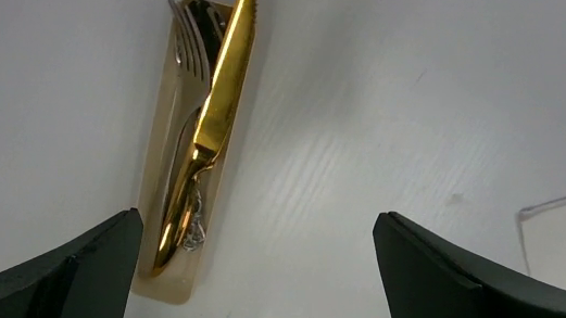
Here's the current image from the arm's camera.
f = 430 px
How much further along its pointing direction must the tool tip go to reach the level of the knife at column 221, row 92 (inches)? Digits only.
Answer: 4.4
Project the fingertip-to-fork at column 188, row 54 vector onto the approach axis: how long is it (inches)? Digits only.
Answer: 5.2
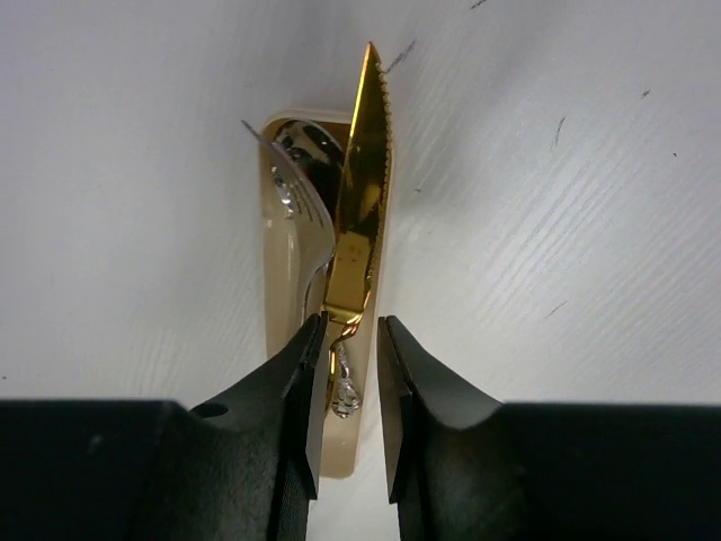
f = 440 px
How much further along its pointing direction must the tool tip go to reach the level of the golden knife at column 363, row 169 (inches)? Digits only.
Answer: 1.5
